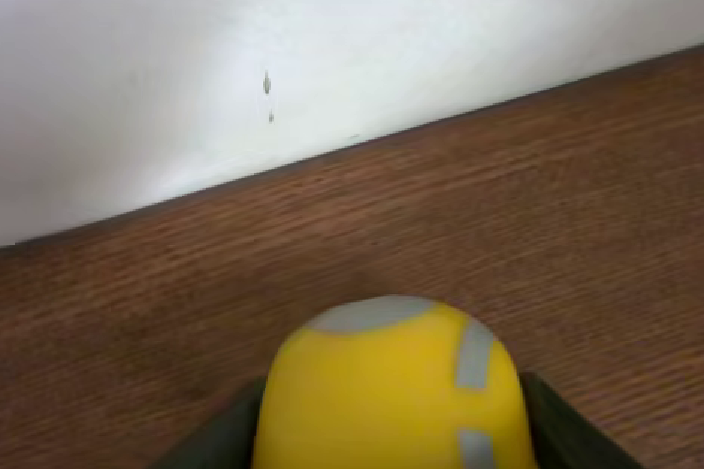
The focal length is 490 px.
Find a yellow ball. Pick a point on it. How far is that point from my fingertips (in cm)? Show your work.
Where the fingertips would meet: pixel (393, 399), depth ≈ 9.5 cm
Yellow ball: pixel (392, 420), depth ≈ 7.3 cm
Ahead = object depth − fingertip depth = 7.3 − 9.5 = -2.2 cm
Right of the fingertips ≈ 0.0 cm
Down from the fingertips ≈ -0.5 cm
Straight-line distance = √(ahead² + right² + down²) = √((-2.2)² + 0.0² + (-0.5)²) = 2.3 cm
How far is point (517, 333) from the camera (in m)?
0.130
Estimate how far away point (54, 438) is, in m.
0.126
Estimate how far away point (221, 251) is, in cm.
14.6
